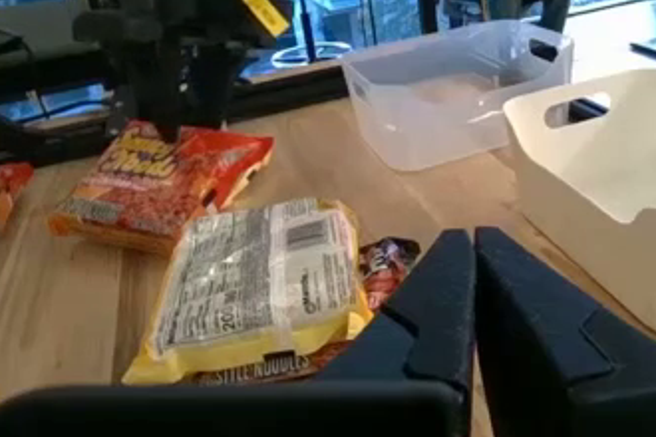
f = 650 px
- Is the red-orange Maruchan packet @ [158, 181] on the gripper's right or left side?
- left
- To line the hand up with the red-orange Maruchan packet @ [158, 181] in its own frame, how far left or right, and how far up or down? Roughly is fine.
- 8 in to the left, then 6 in down
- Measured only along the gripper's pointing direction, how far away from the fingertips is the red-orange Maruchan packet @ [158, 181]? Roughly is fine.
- roughly 14 in
